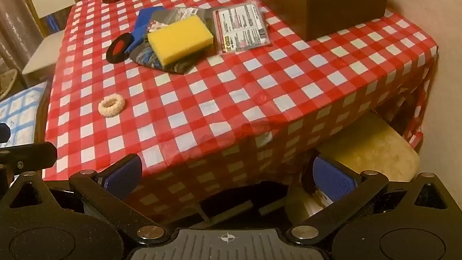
the yellow sponge distance to camera ... 0.484 m
camera depth of the blue cloth @ 139,31 ... 0.581 m
